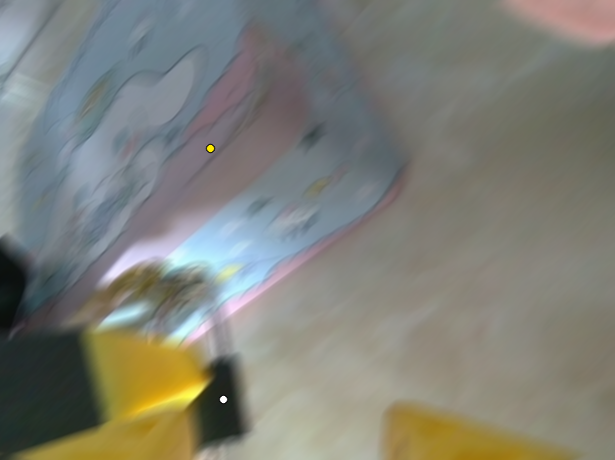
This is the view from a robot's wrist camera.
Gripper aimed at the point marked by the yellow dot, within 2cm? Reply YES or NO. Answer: NO
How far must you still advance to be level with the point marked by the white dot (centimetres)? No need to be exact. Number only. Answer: 4
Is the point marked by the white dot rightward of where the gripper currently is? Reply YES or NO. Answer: NO
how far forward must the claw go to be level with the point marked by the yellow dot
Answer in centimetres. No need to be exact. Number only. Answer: 5
